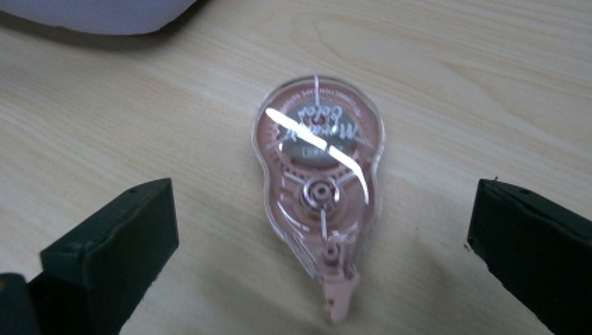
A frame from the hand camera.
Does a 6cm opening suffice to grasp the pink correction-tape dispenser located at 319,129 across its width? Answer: yes
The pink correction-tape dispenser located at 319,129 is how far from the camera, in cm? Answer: Depth: 11.7cm.
